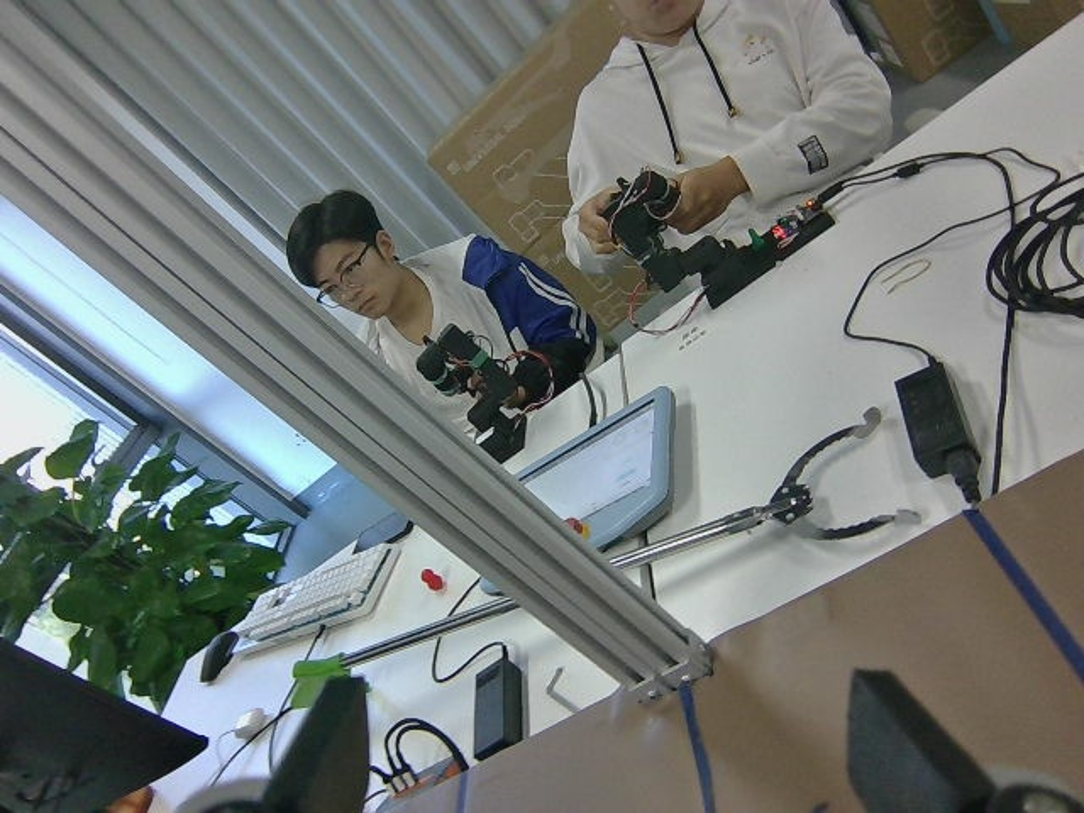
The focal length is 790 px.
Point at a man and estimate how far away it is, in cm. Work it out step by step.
Location: (747, 100)
Endpoints: (573, 136), (888, 136)
Size in pixels = 888 - 573 = 315 px
Real size ≈ 55.0 cm
Distance from the camera = focal length × real size / size in pixels = 790 × 55.0 / 315 = 137.9 cm
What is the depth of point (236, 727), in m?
1.259
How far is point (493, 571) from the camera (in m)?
0.532
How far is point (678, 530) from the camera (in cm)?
85.3
